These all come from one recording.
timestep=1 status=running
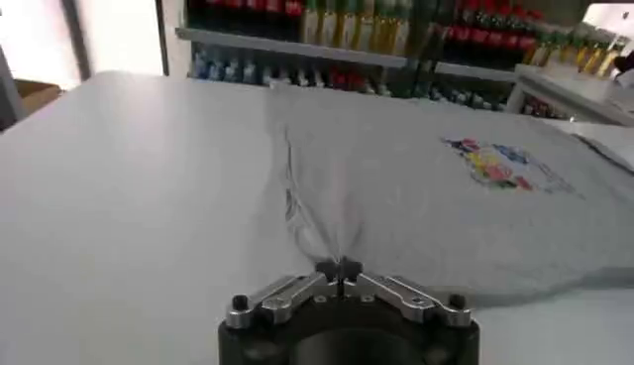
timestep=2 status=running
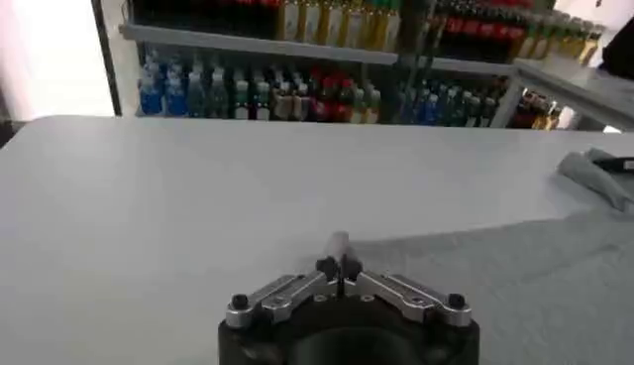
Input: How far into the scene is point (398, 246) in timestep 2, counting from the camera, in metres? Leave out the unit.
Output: 0.26
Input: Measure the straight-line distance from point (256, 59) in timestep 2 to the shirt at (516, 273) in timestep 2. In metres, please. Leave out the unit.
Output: 1.22
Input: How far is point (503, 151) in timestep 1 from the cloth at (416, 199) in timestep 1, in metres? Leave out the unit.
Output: 0.23
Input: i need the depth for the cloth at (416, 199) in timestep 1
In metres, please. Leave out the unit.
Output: 0.35
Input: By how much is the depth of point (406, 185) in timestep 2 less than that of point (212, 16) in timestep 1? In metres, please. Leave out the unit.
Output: 0.87
